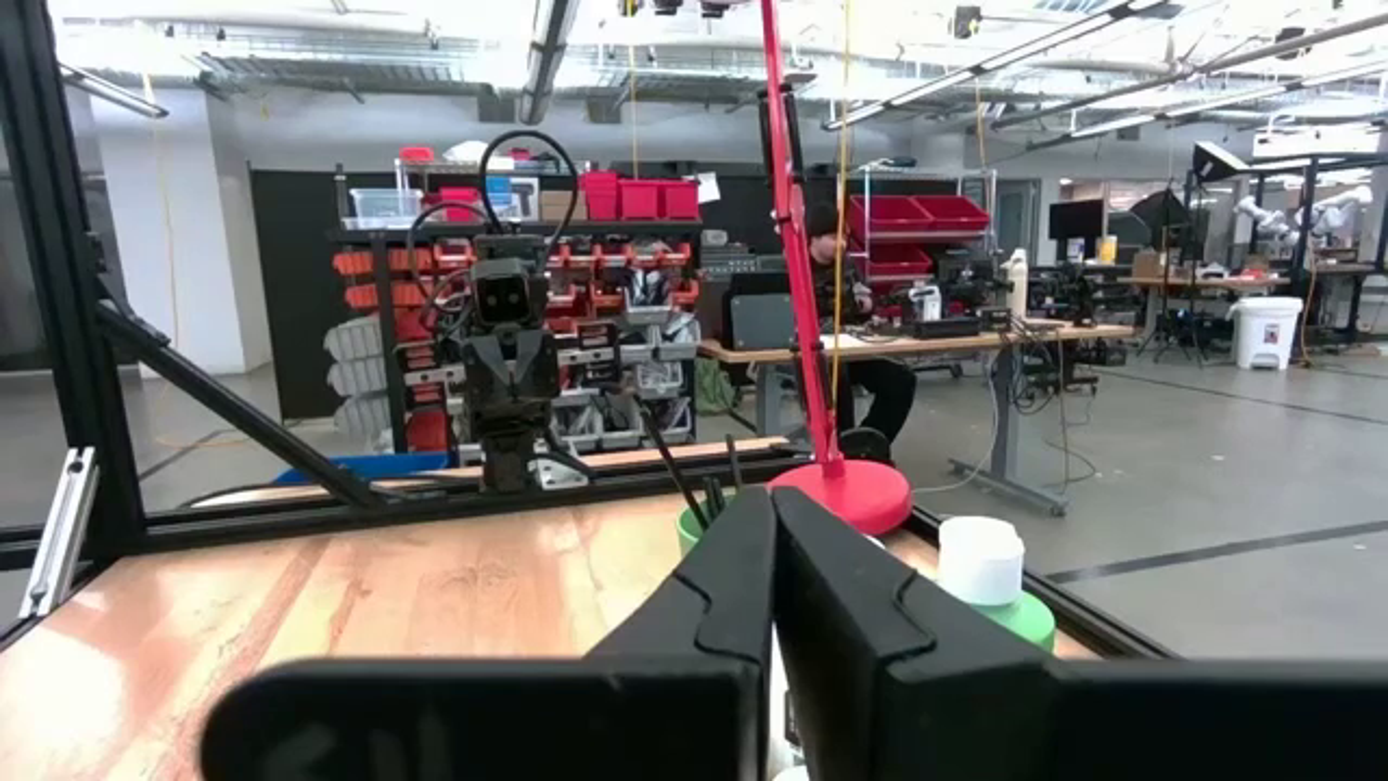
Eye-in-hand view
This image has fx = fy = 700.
- Give the true size of the bin at pixel (1265, 315) along its longest axis. I need it in m.
- 0.50 m
- Depth estimate for the bin at pixel (1265, 315), please. I need it in m.
- 4.93 m
- How far away does the white cap at pixel (981, 543) sit from the point where this was shot? I need it in m.
- 0.23 m
